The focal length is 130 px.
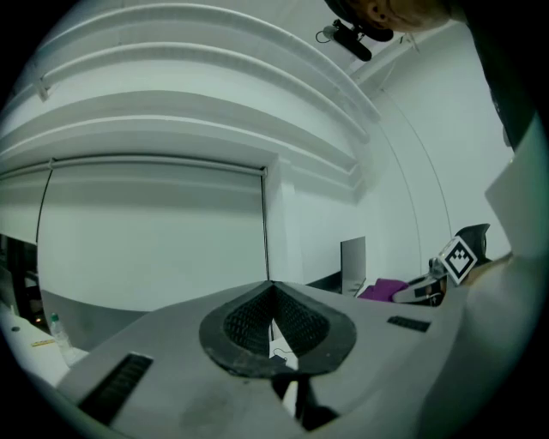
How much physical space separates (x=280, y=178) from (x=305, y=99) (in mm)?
509

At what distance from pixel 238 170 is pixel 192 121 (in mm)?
423

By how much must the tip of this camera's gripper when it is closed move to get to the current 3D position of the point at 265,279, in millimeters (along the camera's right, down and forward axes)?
(-63, 352, 698)

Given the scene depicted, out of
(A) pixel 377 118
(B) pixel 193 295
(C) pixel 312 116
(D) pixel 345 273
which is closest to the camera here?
(D) pixel 345 273

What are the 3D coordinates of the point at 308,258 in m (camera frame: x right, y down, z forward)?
(0.220, 0.258, 0.787)

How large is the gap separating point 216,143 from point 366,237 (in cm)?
155.4

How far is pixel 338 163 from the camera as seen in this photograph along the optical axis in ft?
4.043

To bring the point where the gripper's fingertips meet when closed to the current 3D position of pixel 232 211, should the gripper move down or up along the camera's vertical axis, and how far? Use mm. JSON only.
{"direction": "up", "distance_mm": 96}

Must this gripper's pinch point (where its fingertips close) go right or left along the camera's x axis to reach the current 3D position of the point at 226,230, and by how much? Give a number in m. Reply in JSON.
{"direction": "left", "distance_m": 0.294}

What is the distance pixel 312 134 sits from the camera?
88.4 cm

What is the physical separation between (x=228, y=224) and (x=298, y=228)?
42.4 cm

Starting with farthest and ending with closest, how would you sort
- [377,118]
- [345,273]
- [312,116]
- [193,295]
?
[312,116], [377,118], [193,295], [345,273]

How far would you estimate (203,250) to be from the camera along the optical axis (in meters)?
0.661

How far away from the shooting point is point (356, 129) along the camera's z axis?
808mm

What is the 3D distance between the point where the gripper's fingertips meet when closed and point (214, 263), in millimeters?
693

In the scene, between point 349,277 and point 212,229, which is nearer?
point 349,277

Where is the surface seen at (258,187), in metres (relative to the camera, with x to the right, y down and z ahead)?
(-0.110, -0.224, 0.920)

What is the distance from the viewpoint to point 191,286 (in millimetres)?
585

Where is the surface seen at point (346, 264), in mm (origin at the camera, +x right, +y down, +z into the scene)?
(353, 225, 556)

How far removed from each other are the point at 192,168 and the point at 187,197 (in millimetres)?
197

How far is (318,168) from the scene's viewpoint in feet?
3.407

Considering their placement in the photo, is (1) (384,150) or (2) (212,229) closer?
(2) (212,229)

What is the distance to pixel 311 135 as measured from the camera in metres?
0.898

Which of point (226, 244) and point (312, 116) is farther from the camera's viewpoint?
point (312, 116)

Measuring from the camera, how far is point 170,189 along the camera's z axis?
62.1cm

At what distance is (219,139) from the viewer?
2.010 feet

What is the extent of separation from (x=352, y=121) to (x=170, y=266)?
59.96 inches
